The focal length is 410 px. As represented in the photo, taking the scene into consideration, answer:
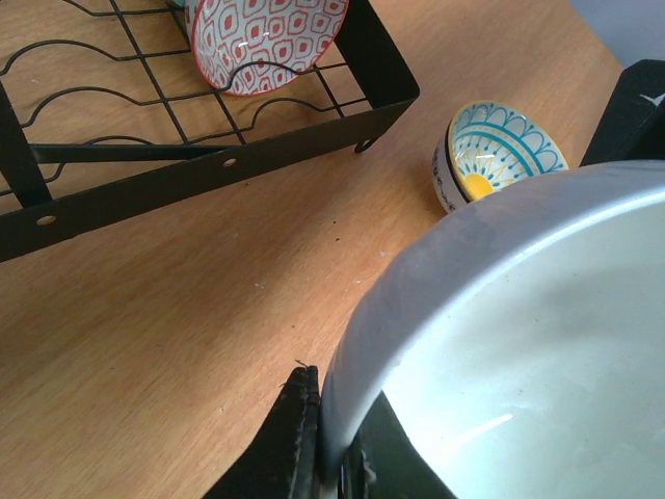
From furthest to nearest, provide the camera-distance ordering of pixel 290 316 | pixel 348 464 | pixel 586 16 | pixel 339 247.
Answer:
1. pixel 586 16
2. pixel 339 247
3. pixel 290 316
4. pixel 348 464

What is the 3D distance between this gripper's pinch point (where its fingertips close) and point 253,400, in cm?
17.9

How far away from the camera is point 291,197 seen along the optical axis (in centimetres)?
31.2

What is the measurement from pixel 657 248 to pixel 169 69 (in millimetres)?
316

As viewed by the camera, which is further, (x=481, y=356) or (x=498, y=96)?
(x=498, y=96)

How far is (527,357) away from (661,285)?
3.9cm

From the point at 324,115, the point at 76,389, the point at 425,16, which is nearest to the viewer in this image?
the point at 76,389

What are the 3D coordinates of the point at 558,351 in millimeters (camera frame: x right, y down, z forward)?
(69, 32, 121)

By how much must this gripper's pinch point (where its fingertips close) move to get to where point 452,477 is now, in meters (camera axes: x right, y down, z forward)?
(0.036, 0.035, 0.025)

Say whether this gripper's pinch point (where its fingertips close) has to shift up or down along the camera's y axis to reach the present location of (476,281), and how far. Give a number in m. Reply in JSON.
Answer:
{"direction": "up", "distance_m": 0.029}

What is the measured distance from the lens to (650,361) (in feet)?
0.385

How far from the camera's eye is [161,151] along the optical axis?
7.87 inches

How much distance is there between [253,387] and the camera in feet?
0.847

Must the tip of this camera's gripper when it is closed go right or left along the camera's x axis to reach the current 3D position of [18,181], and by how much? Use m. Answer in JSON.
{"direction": "left", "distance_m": 0.126}

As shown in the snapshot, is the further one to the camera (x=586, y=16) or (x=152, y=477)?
(x=586, y=16)

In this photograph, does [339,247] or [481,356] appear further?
[339,247]

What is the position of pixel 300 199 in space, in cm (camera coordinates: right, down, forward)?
(-2.2, -3.6, 31.5)

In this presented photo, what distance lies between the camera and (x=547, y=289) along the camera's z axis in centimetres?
10.6

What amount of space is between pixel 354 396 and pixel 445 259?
0.086ft

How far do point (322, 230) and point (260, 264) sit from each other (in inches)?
2.27

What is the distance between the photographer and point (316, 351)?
0.282 m

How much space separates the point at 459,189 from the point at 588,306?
0.672 feet

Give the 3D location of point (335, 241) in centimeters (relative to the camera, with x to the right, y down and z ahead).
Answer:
(0.5, -0.4, 31.5)

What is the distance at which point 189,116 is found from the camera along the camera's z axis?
11.74 inches

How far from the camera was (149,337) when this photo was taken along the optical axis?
0.243m

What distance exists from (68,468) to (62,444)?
0.040ft

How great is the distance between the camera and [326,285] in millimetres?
301
